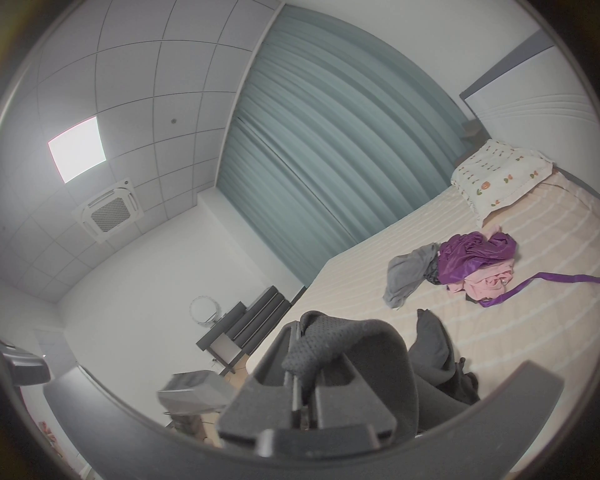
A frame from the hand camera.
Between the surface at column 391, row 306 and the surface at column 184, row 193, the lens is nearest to the surface at column 391, row 306.
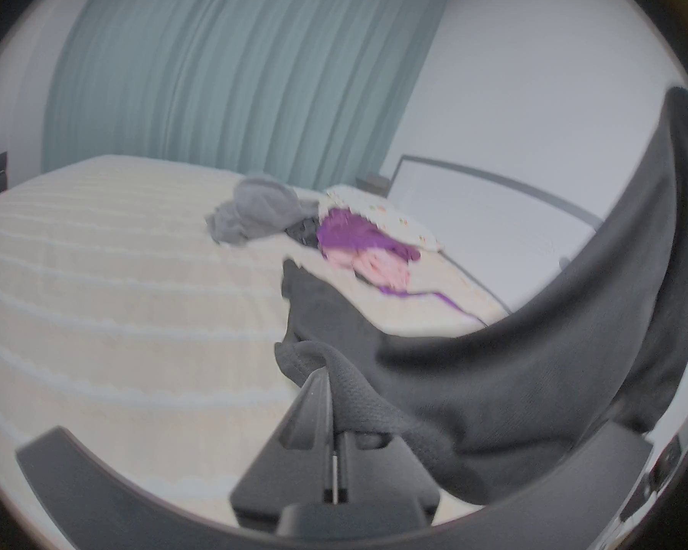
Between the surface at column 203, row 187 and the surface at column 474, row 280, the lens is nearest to the surface at column 203, row 187.
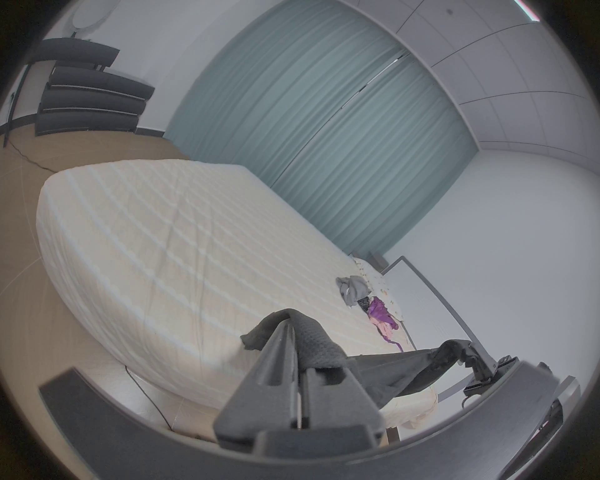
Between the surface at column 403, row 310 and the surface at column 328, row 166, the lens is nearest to the surface at column 403, row 310.
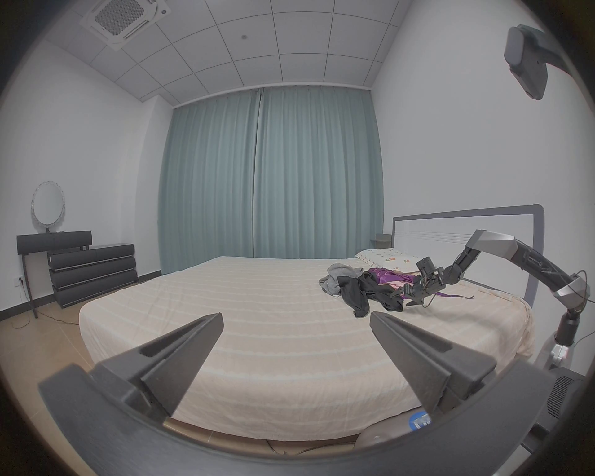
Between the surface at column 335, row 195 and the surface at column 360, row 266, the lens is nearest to the surface at column 360, row 266.
